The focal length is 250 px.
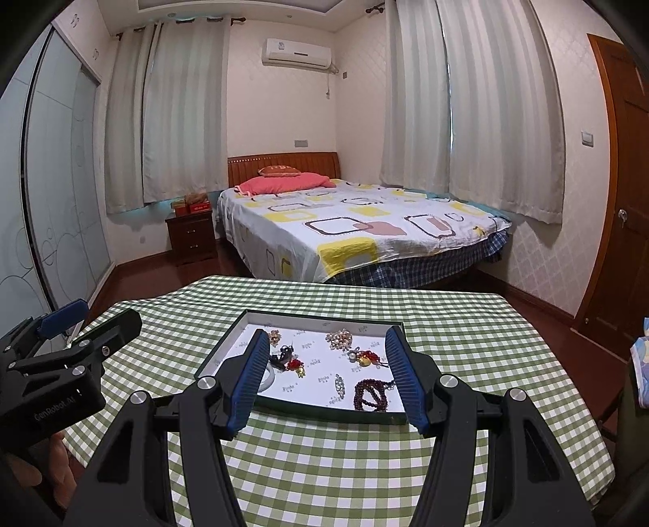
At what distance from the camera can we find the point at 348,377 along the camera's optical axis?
0.387 meters

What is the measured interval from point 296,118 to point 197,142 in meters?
1.217

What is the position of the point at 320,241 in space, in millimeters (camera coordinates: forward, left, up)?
(814, 23, 98)

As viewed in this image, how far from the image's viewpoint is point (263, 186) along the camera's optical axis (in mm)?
2153

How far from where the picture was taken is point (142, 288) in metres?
1.711

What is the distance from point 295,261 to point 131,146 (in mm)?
2272

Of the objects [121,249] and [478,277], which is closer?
[478,277]

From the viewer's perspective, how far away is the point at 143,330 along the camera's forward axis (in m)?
0.479

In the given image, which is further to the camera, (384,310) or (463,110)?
(463,110)

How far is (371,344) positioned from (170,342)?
429 millimetres

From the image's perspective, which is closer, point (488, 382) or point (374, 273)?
point (488, 382)

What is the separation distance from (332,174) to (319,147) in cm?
38.7

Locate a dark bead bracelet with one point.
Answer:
(371, 395)

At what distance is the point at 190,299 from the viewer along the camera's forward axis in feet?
2.091

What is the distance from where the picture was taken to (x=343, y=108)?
261.8 cm

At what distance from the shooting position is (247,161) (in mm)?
2402

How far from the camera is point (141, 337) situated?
17.85 inches

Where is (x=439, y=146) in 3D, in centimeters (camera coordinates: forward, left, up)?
(162.3, -87.3, 96.8)
